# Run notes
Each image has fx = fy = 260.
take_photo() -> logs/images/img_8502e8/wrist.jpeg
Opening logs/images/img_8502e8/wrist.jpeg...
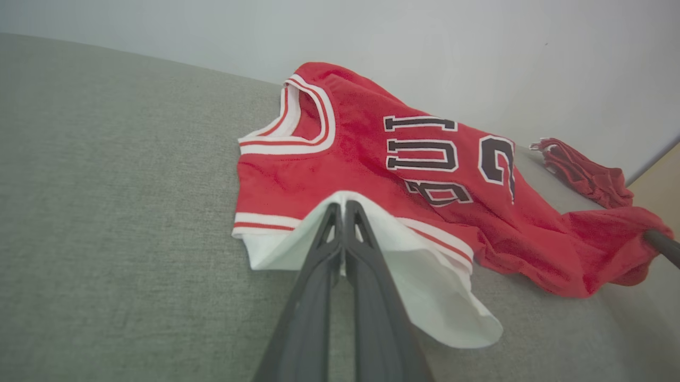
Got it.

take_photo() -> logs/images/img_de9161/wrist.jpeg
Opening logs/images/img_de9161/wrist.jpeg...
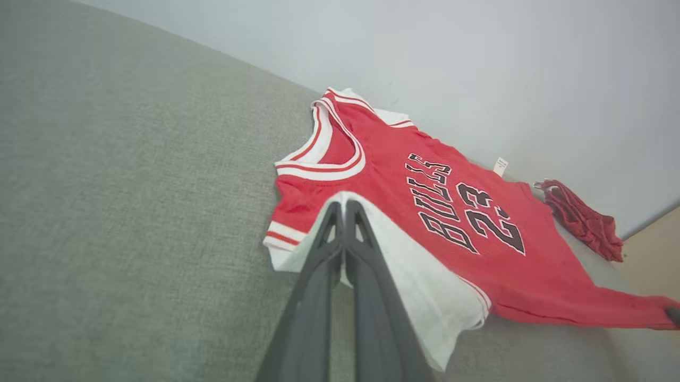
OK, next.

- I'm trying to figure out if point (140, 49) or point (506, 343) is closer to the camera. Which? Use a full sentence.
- Of point (140, 49) and point (506, 343), the lower depth value goes to point (506, 343).
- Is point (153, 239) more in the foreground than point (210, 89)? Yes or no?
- Yes.
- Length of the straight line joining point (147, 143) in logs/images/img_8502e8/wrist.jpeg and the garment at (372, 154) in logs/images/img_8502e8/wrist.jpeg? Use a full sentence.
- The distance from point (147, 143) in logs/images/img_8502e8/wrist.jpeg to the garment at (372, 154) in logs/images/img_8502e8/wrist.jpeg is 18 cm.
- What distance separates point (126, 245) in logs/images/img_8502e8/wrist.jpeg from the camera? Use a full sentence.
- The distance between the lens and point (126, 245) in logs/images/img_8502e8/wrist.jpeg is 13 cm.
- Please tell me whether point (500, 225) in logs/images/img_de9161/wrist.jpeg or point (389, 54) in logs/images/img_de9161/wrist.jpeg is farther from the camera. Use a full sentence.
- Looking at point (500, 225) in logs/images/img_de9161/wrist.jpeg and point (389, 54) in logs/images/img_de9161/wrist.jpeg, the one further back is point (389, 54) in logs/images/img_de9161/wrist.jpeg.
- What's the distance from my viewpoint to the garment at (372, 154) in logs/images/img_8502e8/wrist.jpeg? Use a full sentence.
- Relative to the camera, the garment at (372, 154) in logs/images/img_8502e8/wrist.jpeg sits at a depth of 23 cm.
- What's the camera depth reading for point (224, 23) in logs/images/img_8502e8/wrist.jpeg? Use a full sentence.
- The distance between the camera and point (224, 23) in logs/images/img_8502e8/wrist.jpeg comes out to 45 cm.
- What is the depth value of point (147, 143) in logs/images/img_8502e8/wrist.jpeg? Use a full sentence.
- The z-distance from the camera to point (147, 143) in logs/images/img_8502e8/wrist.jpeg is 18 cm.
